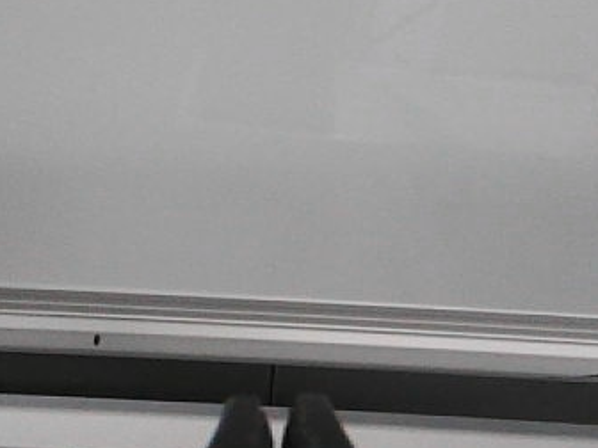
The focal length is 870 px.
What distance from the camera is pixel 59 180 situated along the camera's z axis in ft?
0.884

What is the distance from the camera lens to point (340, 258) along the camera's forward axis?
0.291 metres

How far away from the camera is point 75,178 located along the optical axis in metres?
0.270

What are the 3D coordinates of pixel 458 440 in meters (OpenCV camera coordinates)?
(0.052, 0.070, 0.289)

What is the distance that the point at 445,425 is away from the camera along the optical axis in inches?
11.39

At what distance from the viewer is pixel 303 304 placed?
0.908 ft

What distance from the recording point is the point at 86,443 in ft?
0.895

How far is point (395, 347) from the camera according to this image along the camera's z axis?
27.4 cm

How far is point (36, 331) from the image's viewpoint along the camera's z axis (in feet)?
0.872

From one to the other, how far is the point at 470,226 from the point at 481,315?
0.094ft

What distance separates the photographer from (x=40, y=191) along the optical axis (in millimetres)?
271

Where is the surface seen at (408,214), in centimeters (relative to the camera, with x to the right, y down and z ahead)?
(3.5, -0.3, 28.3)

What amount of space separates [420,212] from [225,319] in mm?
71

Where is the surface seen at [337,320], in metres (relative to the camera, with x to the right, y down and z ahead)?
(0.012, 0.031, 0.277)

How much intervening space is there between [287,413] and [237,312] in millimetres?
171

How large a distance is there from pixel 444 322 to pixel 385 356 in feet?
0.072

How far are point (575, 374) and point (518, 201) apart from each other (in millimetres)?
57
